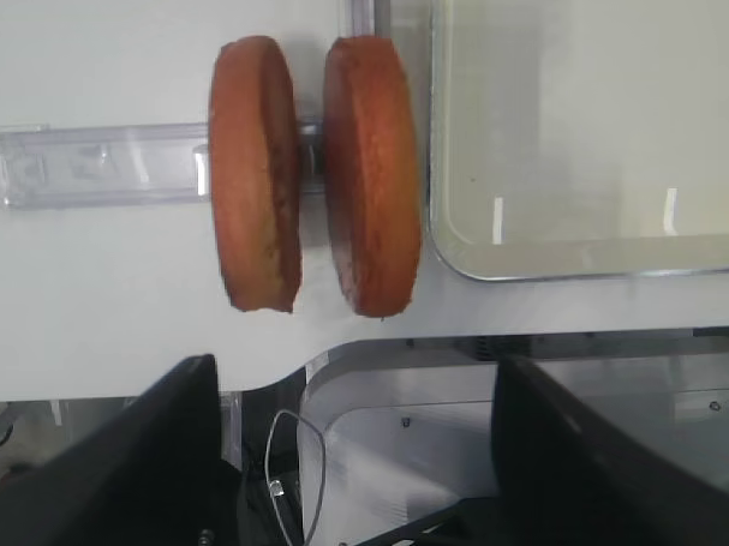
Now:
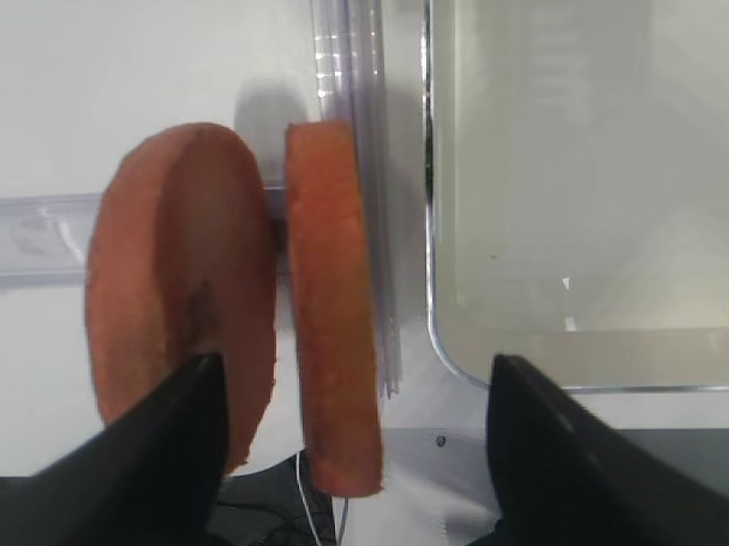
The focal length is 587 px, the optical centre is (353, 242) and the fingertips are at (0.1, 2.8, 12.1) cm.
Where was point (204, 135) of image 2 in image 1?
[271, 48]
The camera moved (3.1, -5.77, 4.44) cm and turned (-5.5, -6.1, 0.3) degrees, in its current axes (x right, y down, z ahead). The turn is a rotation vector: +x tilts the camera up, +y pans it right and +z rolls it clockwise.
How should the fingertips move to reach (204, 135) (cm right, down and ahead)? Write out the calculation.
In image 1: (271, 48)
Lens distortion: small
Without the rotation = (271, 48) rotated by (5.5, 6.1, -0.3) degrees = (331, -14)
Parallax in y = -14 - 135 = -149 px
Pixels from centre = -14 - 242 = -256 px
Depth = (focal length * move down - pixels from centre * move ahead) / parallax = (587 * (-5.77) - (-256) * 4.44) / (-149) = (-3386.99 - (-1136.64)) / (-149) = -2250.35 / (-149) = 15.1 cm
Right of the camera = (x - centre x) * depth / focal length = (204 - 353) * 15.1 / 587 = -3.8 cm
Down from the camera = (y - centre y) * depth / focal length = (135 - 242) * 15.1 / 587 = -2.8 cm
Offset = (right, down, depth) - fingertips = (-3.8, -2.8, 15.1) - (0.1, 2.8, 12.1) = (-3.9, -5.6, 3.0) cm
Between the fingers? no
